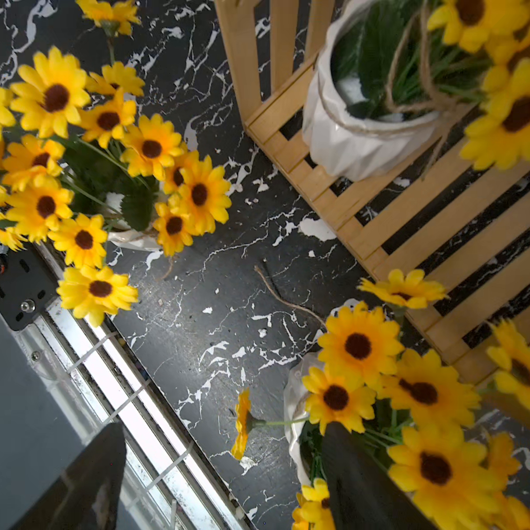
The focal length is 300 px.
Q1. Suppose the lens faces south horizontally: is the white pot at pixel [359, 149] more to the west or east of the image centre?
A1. West

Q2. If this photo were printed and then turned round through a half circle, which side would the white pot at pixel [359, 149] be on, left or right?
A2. Left

